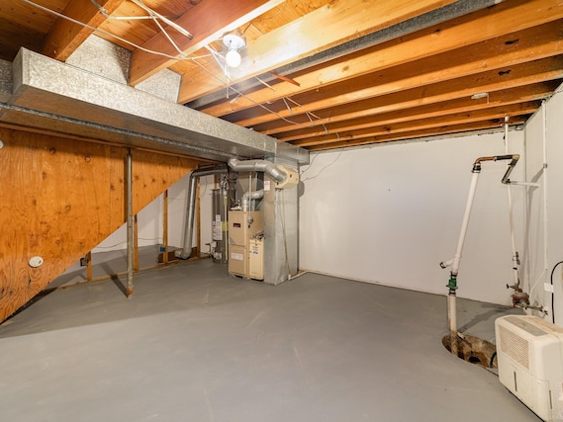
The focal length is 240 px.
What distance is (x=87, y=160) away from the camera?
3002mm

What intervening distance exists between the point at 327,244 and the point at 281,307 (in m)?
1.61

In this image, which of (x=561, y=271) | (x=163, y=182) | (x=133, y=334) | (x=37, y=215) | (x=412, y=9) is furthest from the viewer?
(x=163, y=182)

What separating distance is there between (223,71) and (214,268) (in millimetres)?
3529

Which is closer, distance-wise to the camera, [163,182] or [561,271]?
[561,271]

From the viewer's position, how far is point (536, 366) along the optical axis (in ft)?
4.03

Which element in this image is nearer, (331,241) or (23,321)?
(23,321)

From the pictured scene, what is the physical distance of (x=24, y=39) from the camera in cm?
158

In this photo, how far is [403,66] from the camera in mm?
1775

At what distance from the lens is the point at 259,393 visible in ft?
4.85

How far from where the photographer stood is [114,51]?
65.8 inches

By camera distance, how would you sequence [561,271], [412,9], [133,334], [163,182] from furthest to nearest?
1. [163,182]
2. [133,334]
3. [561,271]
4. [412,9]

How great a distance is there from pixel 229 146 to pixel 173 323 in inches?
78.4

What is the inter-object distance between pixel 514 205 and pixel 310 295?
262 centimetres

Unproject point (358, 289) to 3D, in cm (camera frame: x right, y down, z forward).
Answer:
(108, 109, 331)

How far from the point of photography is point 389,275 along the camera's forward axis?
136 inches

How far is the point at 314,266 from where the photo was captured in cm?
414

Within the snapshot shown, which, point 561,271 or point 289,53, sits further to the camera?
point 561,271

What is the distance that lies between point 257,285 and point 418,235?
7.73 ft

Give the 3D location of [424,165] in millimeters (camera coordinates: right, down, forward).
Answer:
(1954, -617, 3193)

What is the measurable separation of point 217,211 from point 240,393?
153 inches

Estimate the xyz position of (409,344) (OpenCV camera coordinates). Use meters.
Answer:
(1.08, 1.12, 1.98)

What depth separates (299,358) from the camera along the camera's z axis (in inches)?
71.1
